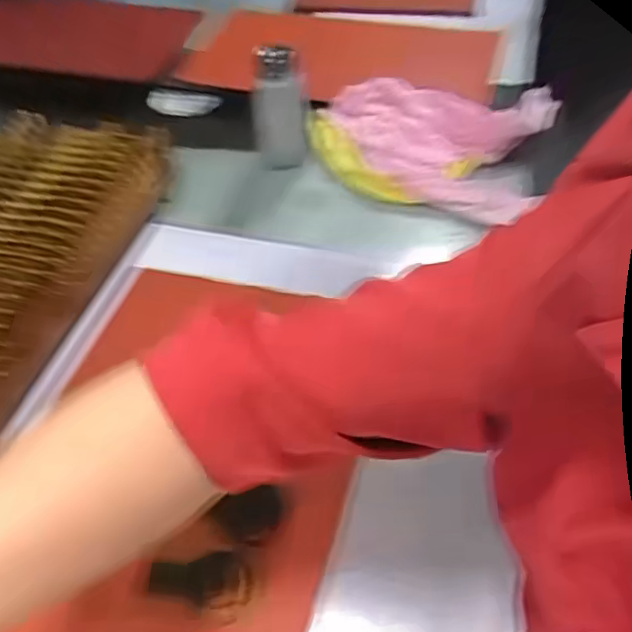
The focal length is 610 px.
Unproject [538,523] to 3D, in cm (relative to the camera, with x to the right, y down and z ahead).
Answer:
(10.5, 9.8, 28.9)

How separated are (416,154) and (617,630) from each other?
20.44 inches

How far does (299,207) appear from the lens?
0.648 metres

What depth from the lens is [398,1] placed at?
1261 mm

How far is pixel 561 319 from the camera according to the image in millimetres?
261

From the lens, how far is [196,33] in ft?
2.918

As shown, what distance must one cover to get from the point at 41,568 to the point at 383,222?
46.8cm

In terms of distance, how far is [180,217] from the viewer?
66.1 centimetres

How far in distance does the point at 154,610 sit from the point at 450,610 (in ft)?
0.616

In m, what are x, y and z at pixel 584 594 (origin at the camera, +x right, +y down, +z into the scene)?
(0.116, 0.120, 0.265)

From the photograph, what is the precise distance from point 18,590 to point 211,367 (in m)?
0.116

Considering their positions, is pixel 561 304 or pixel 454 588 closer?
pixel 561 304

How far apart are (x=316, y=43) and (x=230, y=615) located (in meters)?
0.803

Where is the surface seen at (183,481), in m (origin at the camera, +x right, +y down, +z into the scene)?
(-0.061, 0.076, 0.282)

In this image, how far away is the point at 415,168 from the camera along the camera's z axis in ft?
2.171

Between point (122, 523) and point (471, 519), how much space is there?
24.9 cm

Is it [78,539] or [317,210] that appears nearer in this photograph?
[78,539]

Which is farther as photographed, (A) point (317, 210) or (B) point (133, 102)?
(B) point (133, 102)

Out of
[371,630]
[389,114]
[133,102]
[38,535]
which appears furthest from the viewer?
[133,102]

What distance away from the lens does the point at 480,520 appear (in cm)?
42.0

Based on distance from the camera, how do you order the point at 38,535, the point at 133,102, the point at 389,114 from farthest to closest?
1. the point at 133,102
2. the point at 389,114
3. the point at 38,535

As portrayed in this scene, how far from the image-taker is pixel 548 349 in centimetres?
26.3

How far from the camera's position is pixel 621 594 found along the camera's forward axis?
252 mm
